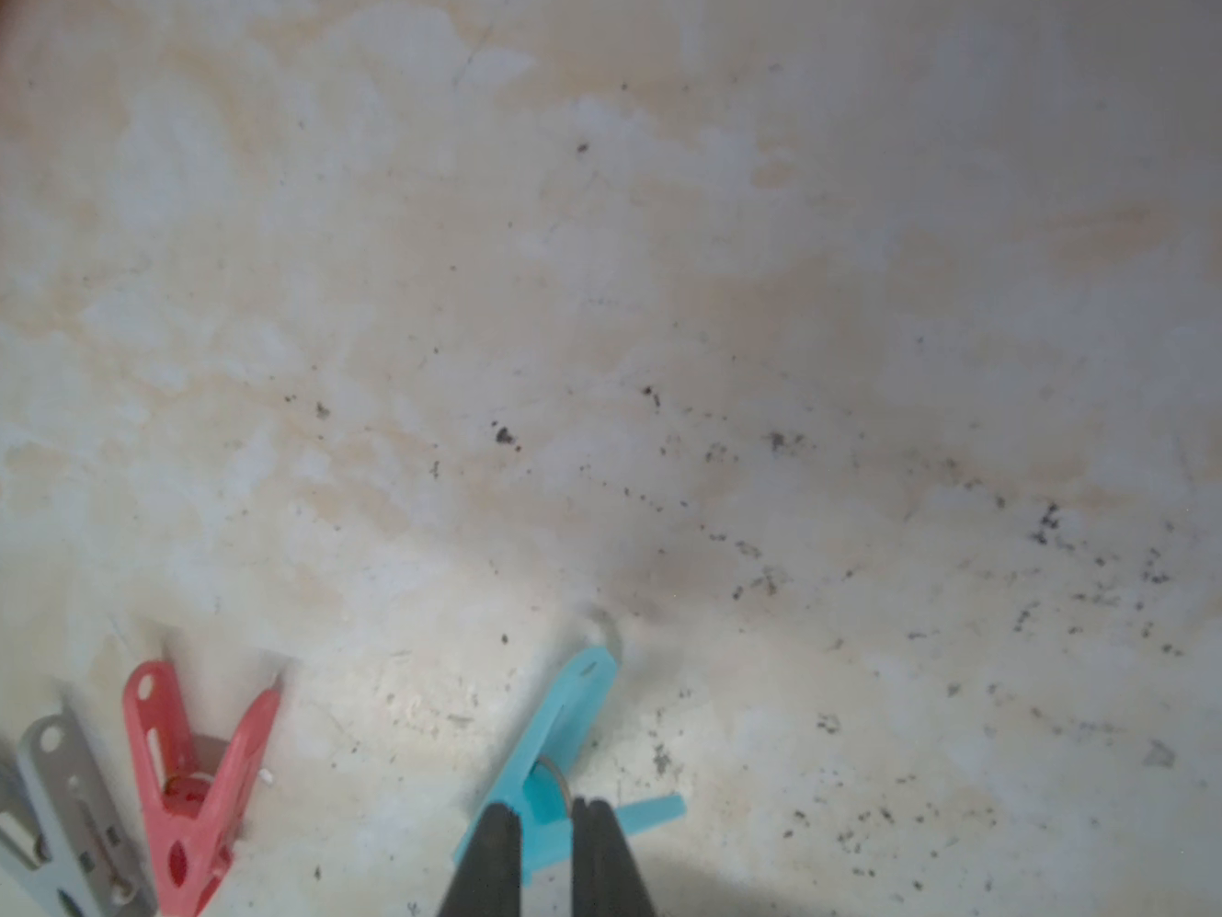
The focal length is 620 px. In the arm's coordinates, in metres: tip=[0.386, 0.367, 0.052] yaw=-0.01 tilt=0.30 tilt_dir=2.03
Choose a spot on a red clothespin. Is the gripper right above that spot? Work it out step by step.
Red clothespin: pixel (197, 805)
Spot straight below the gripper: (576, 688)
Error right in the image: about -0.085 m
Error up in the image: about -0.031 m
Image right, in the arm's axes = (cos(yaw), sin(yaw)) = (cos(-0.01), sin(-0.01)) = (1.000, -0.010)
Image up, in the arm's axes = (-sin(yaw), cos(yaw)) = (0.010, 1.000)
Move = error right * image right + error up * image up = -0.085 * (1.000, -0.010) + (-0.031) * (0.010, 1.000) = (-0.085, -0.030) m
Target = tip + move = (0.386, 0.367) + (-0.085, -0.030) = (0.301, 0.337) m
Distance to move = sqrt((-0.085)^2 + (-0.030)^2) = 0.090 m
Lined up (within 0.02 m)? 0.090 >= 0.02, so no
